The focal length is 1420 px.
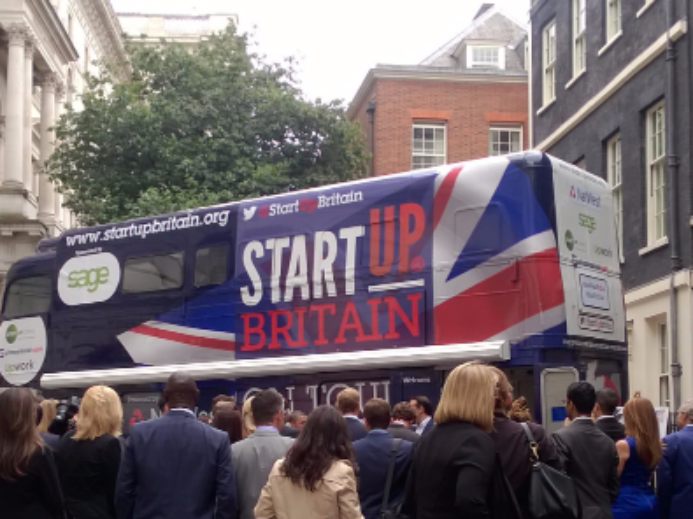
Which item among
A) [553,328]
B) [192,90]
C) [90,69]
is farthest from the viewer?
[90,69]

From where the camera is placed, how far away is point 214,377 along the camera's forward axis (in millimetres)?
16456

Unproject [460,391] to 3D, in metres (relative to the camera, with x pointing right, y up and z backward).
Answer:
(0.53, -0.61, -6.52)

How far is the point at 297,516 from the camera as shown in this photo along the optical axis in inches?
278

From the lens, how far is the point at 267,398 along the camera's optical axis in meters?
8.31

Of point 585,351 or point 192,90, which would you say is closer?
point 585,351

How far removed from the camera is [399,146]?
42.2 meters

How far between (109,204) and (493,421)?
1151 inches

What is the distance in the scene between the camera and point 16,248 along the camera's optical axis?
39736 millimetres

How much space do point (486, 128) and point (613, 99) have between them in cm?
1881

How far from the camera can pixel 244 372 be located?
16158 millimetres

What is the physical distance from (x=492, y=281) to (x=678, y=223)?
681 centimetres

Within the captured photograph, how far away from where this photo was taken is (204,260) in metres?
17.6

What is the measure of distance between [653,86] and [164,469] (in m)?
14.9

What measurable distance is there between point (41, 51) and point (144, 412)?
28.0m

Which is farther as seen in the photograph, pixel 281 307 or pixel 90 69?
pixel 90 69

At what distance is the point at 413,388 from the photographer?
14522 millimetres

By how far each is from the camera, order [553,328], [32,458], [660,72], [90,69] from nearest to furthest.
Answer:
[32,458] < [553,328] < [660,72] < [90,69]

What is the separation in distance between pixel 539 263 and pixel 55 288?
8007 millimetres

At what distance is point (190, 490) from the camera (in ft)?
26.2

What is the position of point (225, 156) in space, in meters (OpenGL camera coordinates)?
(-2.98, 2.53, -34.91)

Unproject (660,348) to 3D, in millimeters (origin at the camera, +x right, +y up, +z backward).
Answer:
(4863, -1372, -21913)

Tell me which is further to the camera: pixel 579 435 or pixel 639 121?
pixel 639 121
